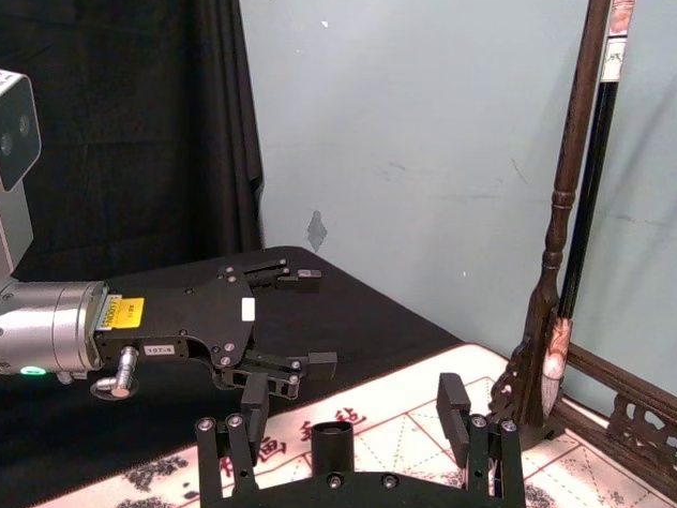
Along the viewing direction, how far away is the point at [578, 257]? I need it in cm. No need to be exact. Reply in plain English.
The point at [578, 257] appears at a camera distance of 25 centimetres.
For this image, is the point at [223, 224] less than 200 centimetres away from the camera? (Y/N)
Y
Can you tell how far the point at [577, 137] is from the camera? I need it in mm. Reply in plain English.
The depth of the point at [577, 137] is 247 millimetres.
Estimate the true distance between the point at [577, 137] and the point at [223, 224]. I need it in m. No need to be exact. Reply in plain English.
The 3D distance between the point at [577, 137] and the point at [223, 224] comes to 0.77 metres.
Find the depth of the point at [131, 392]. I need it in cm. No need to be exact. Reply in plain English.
From the viewpoint of this photo, the point at [131, 392] is 26 centimetres away.
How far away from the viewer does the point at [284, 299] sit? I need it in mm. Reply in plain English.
Along the camera's viewing axis, the point at [284, 299] is 598 millimetres out.
